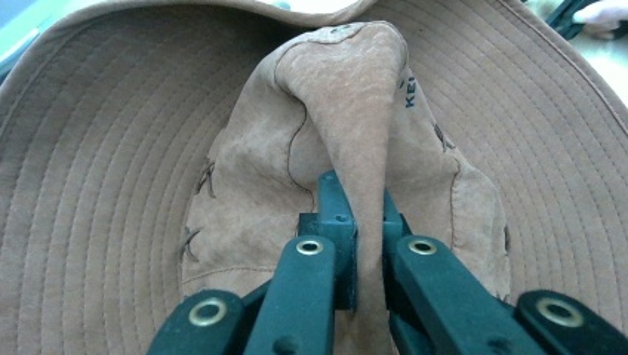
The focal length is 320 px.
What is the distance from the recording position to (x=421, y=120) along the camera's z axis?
6.32 inches

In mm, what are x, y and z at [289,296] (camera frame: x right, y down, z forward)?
(-5, 22, 59)

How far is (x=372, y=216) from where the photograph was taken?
8.6 centimetres

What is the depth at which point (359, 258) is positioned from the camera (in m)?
0.08

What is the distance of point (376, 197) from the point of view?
87 millimetres

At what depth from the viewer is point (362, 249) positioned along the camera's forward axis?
84mm

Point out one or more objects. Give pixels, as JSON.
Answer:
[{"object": "hat", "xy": [134, 184]}]

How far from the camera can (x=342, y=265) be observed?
0.08m

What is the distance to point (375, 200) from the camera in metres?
0.09

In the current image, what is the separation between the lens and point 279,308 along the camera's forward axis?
56mm
